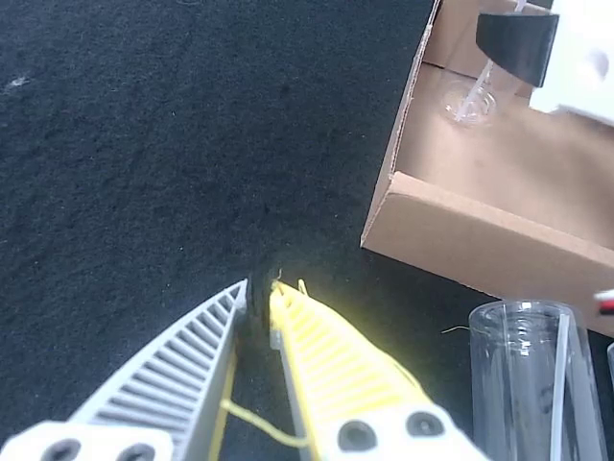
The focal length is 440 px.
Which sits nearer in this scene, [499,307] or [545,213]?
[499,307]

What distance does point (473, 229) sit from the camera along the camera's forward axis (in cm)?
16.5

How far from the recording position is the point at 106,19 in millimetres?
273

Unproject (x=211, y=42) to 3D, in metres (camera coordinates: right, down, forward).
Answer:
(-0.053, -0.113, 0.273)

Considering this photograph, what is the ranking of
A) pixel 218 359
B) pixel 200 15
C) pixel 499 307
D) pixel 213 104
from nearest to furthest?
pixel 218 359 < pixel 499 307 < pixel 213 104 < pixel 200 15

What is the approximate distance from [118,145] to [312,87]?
11.5 centimetres

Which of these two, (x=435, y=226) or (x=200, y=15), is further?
(x=200, y=15)

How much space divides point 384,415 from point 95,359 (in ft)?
0.44

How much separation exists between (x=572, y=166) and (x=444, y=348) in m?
0.14

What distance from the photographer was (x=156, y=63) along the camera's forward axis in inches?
10.16

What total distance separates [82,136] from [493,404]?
0.22m

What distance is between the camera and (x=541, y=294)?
18.3cm

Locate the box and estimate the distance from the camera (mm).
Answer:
(460, 225), 166 mm

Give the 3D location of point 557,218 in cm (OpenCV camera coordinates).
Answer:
(13.9, -0.4, 23.3)

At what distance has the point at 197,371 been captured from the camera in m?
0.10

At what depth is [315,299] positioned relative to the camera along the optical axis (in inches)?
7.65

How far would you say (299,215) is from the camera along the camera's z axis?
8.49 inches

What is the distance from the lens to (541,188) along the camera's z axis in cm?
24.2
